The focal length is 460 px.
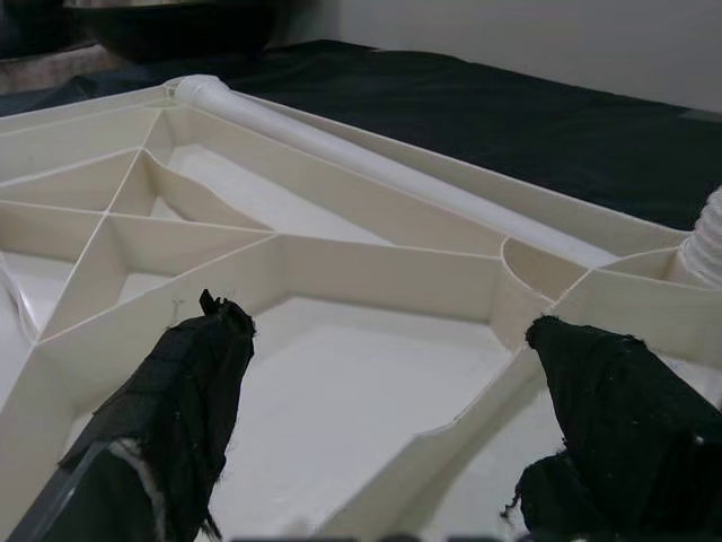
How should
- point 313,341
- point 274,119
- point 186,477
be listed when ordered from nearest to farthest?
point 186,477 < point 313,341 < point 274,119

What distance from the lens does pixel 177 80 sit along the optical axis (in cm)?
45.6

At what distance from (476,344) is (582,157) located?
0.28 metres

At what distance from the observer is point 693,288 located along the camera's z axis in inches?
7.21

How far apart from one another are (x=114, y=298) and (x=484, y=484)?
8.11 inches

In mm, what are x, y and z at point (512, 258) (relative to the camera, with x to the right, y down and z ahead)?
(73, -8, 231)

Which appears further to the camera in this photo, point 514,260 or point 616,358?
point 514,260

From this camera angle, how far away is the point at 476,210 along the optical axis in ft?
0.81

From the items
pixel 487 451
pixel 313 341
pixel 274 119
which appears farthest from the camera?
pixel 274 119

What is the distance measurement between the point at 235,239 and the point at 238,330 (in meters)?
0.16

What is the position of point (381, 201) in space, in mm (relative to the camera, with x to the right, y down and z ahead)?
(10, -44, 285)

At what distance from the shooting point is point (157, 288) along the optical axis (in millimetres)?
196

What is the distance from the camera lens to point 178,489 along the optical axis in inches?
2.64

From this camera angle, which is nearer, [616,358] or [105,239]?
[616,358]

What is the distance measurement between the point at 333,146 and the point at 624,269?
197 millimetres

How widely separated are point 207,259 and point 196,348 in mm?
189

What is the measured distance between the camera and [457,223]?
25.2cm

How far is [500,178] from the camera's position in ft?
0.85

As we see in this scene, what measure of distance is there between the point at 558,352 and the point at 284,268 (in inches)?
6.72

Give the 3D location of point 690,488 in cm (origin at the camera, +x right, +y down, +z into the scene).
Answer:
(4.3, 2.9, 6.2)

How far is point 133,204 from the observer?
307 mm

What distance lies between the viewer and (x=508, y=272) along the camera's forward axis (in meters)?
0.21

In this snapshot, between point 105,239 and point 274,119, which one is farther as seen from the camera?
point 274,119
